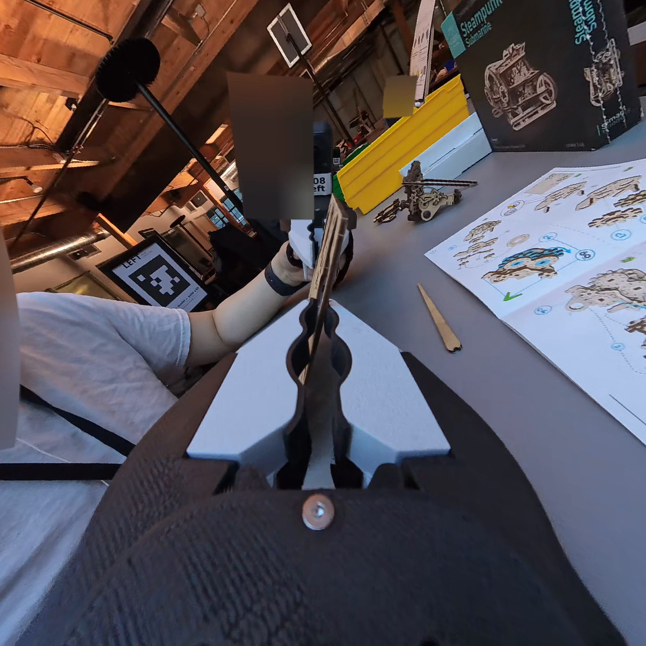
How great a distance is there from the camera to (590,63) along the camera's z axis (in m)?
0.207

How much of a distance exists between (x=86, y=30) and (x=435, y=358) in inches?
198.43

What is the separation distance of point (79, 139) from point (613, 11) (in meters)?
5.212

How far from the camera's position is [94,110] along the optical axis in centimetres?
343.1

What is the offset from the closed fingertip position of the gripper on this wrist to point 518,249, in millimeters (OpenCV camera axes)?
(148, -42, 50)

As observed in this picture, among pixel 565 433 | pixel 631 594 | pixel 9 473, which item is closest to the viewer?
pixel 631 594

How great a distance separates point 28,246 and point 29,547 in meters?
6.921

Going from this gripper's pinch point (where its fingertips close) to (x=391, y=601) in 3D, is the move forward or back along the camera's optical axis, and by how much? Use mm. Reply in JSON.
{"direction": "back", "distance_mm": 113}

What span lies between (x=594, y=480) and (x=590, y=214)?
6.83 inches

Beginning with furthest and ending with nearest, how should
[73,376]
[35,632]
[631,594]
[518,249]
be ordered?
[73,376] → [518,249] → [631,594] → [35,632]

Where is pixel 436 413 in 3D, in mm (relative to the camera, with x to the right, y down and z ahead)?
(31, 24, 73)

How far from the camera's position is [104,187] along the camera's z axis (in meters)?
4.966

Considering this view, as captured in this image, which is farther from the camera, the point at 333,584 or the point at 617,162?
the point at 617,162

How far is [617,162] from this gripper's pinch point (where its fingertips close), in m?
0.266

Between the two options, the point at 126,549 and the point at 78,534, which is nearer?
the point at 126,549

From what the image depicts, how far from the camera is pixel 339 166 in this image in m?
1.286

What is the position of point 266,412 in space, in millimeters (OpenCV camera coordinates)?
(-15, 24, 74)

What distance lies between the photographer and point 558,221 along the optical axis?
197 millimetres

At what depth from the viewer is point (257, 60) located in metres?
4.220

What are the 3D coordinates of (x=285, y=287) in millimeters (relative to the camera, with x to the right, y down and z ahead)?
(-60, -58, 440)

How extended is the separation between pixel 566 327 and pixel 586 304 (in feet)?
0.058

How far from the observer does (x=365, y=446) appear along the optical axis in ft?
0.222

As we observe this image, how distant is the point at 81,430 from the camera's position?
0.299 meters

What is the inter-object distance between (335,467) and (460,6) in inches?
18.16

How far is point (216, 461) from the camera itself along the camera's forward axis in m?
0.063

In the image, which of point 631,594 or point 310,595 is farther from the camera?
point 631,594

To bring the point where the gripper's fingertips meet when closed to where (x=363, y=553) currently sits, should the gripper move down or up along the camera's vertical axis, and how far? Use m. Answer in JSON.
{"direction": "down", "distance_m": 0.051}
